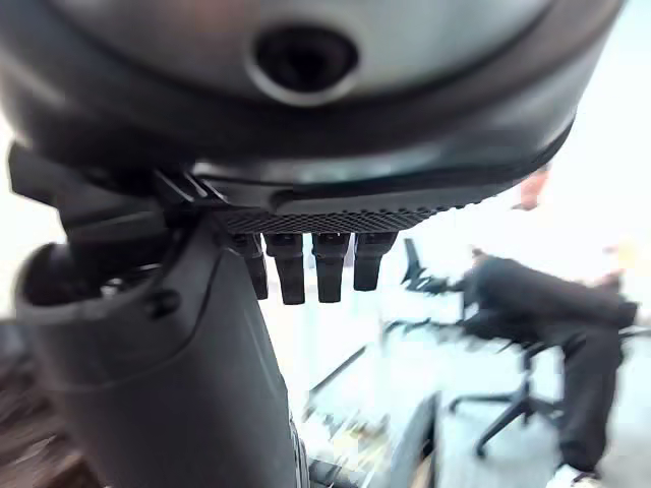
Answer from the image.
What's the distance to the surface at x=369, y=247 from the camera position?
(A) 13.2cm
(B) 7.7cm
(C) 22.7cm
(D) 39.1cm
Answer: A
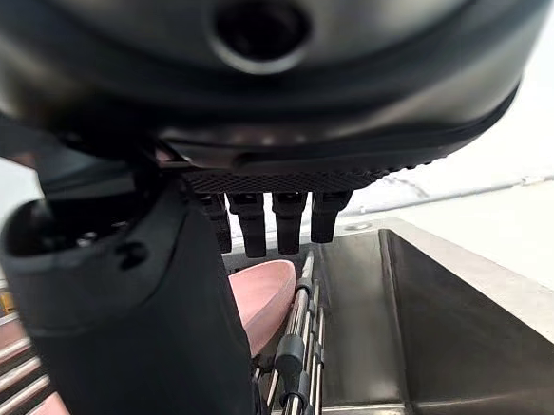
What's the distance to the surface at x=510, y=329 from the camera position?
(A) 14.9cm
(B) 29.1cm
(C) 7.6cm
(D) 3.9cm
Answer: C
